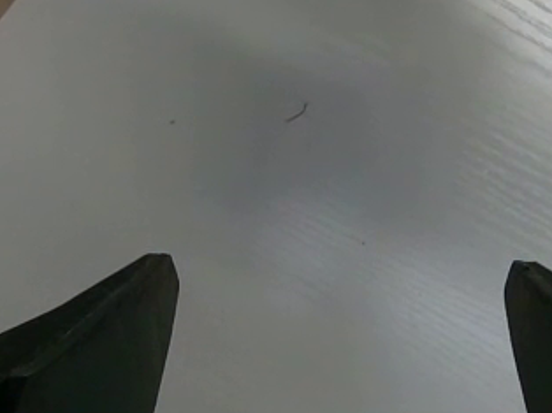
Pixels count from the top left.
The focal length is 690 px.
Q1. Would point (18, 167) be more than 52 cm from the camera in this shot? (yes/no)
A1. No.

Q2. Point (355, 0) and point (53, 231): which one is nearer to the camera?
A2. Point (355, 0).

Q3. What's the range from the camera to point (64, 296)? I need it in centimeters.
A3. 31.2 cm.

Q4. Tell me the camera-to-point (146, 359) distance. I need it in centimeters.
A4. 13.5 cm.

